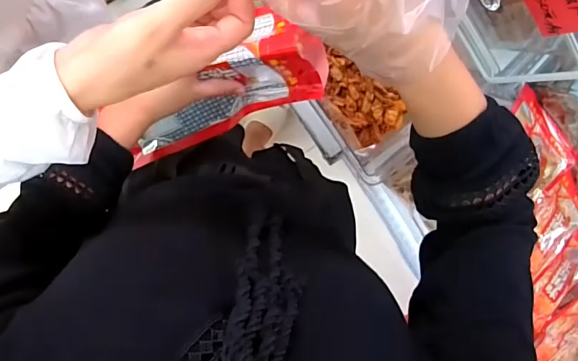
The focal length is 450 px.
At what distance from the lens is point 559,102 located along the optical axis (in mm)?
700

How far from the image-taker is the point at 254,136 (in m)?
1.217

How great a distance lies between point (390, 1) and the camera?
221 millimetres

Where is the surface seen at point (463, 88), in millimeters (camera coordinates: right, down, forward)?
(121, -57, 283)

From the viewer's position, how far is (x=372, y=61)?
0.264 metres

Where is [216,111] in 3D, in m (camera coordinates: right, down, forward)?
(-0.076, -0.073, 0.464)

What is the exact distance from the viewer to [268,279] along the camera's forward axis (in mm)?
253

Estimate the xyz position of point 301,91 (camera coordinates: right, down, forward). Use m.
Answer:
(0.013, -0.086, 0.429)

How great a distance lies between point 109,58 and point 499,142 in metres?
0.266

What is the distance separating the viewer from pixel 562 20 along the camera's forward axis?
0.440 m

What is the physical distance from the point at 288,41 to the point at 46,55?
0.218 metres

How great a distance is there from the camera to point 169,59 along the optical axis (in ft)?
0.740

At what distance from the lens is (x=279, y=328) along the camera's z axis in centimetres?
23.0

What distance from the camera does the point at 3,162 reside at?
0.751ft
